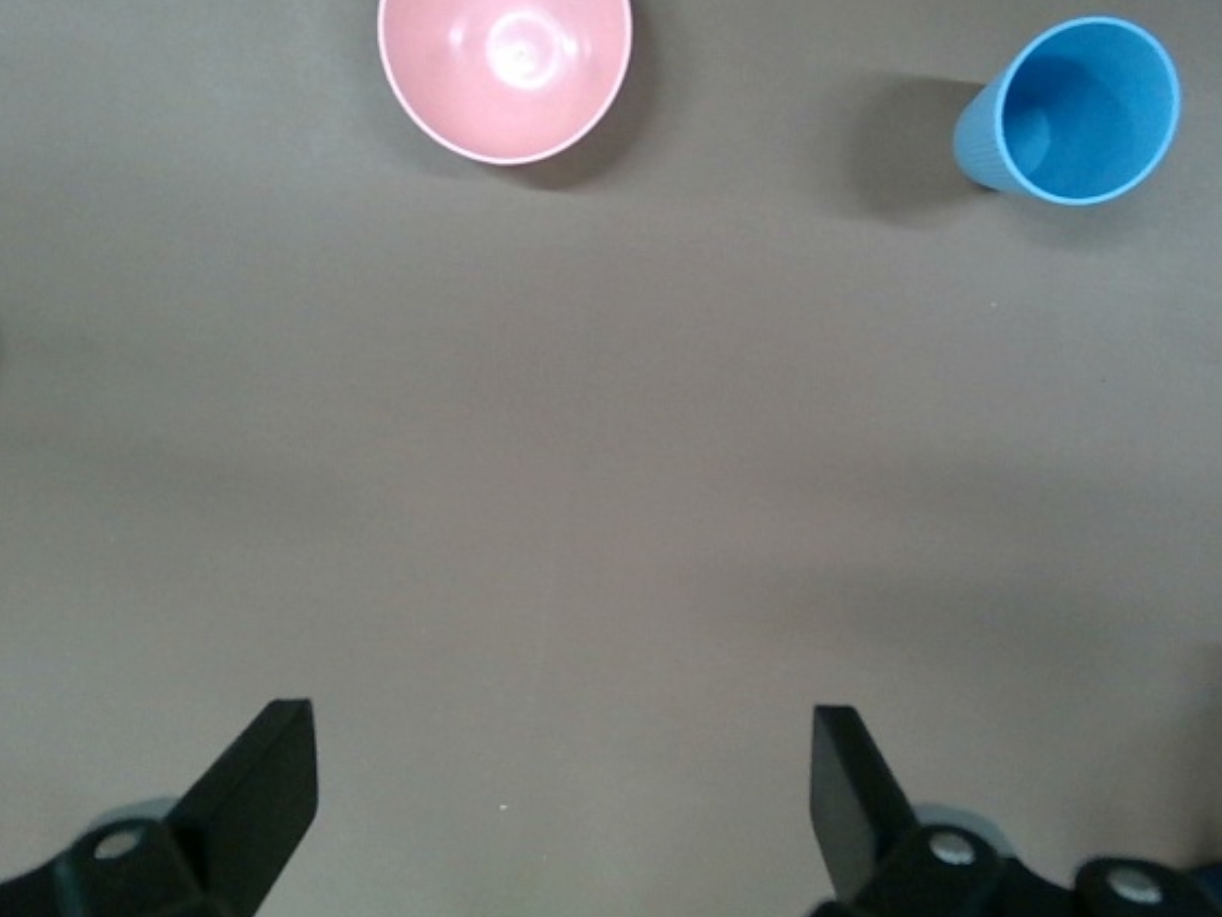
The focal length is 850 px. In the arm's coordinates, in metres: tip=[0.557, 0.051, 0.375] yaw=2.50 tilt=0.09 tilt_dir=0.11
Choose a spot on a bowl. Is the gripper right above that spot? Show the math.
Bowl: pixel (502, 3)
Spot straight below the gripper: (644, 403)
Offset right in the image ≈ -0.078 m
Offset up in the image ≈ 0.235 m
Image right, in the arm's axes = (cos(yaw), sin(yaw)) = (cos(2.50), sin(2.50)) = (-0.801, 0.598)
Image up, in the arm's axes = (-sin(yaw), cos(yaw)) = (-0.598, -0.801)
Move = offset right × image right + offset up × image up = -0.078 × (-0.801, 0.598) + 0.235 × (-0.598, -0.801) = (-0.078, -0.235) m
Goal = tip + move = (0.557, 0.051) + (-0.078, -0.235) = (0.479, -0.184) m
Length of the move = √((-0.078)² + (-0.235)²) = 0.248 m
Lined up (within 0.02 m)? 0.248 ≥ 0.02, so no
